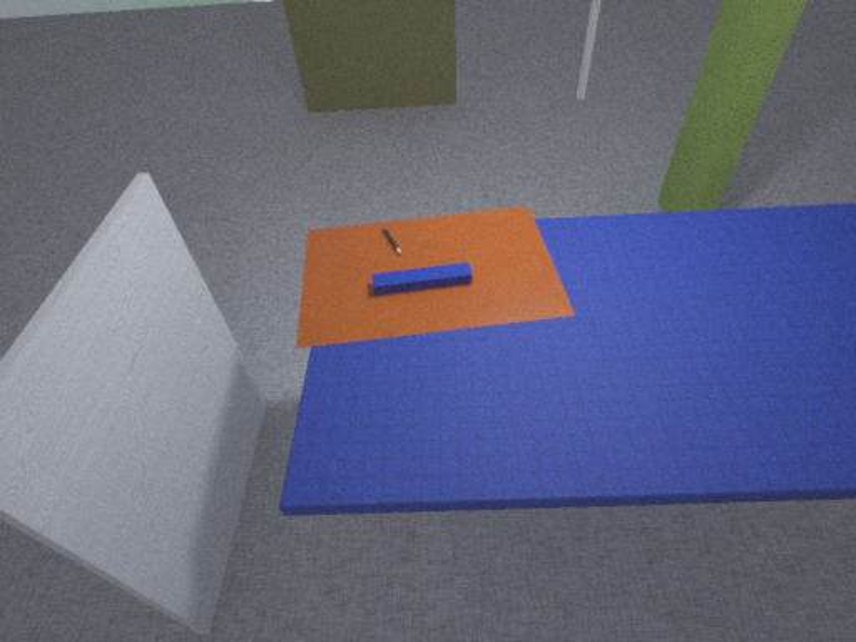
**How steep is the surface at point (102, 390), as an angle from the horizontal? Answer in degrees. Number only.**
90

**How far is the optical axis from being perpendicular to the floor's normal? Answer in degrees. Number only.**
47

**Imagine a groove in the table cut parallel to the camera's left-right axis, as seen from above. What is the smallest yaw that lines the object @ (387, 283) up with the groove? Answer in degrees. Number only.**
7

